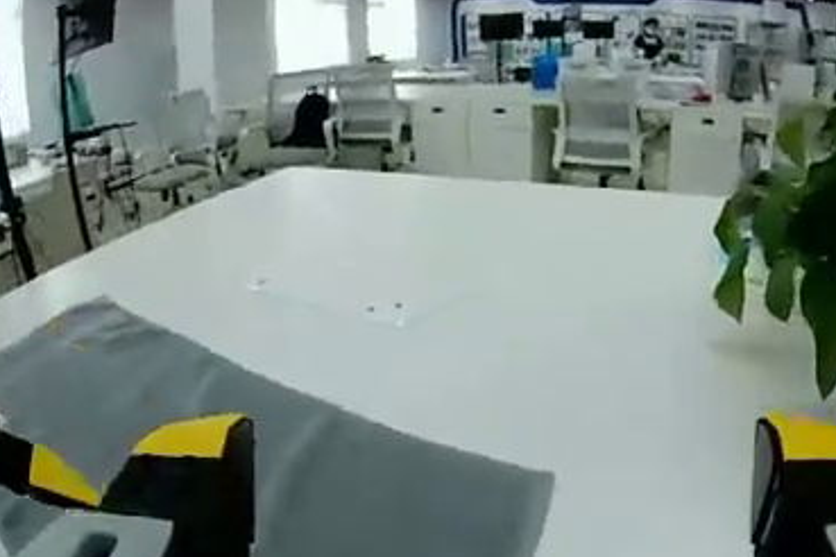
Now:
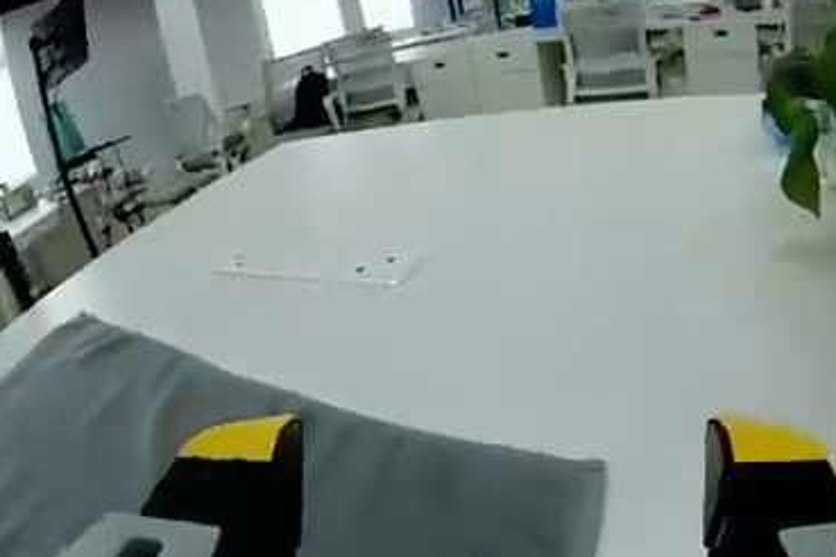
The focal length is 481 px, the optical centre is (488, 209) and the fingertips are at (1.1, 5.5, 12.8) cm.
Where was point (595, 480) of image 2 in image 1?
[544, 486]
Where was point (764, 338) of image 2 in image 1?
[681, 410]
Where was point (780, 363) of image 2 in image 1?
[689, 428]
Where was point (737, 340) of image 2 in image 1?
[660, 408]
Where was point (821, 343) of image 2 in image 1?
[722, 418]
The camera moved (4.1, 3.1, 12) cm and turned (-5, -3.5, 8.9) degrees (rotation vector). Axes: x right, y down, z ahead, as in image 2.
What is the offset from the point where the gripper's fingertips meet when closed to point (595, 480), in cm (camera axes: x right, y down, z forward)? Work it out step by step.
Match in image 1: (544, 486)
Lens distortion: too large to triangulate
Depth by eye ≈ 21.6 cm
Right of the camera ≈ 5.6 cm
Down from the camera ≈ 14.1 cm
Offset = (right, down, depth) - fingertips = (5.6, 14.1, 21.6) - (1.1, 5.5, 12.8) = (4.5, 8.6, 8.8) cm
Between the fingers? no
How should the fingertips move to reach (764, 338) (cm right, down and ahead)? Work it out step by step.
Match in image 1: (681, 410)
Lens distortion: too large to triangulate
Depth by eye ≈ 27.5 cm
Right of the camera ≈ 18.5 cm
Down from the camera ≈ 8.7 cm
Offset = (right, down, depth) - fingertips = (18.5, 8.7, 27.5) - (1.1, 5.5, 12.8) = (17.4, 3.2, 14.7) cm
Between the fingers? no
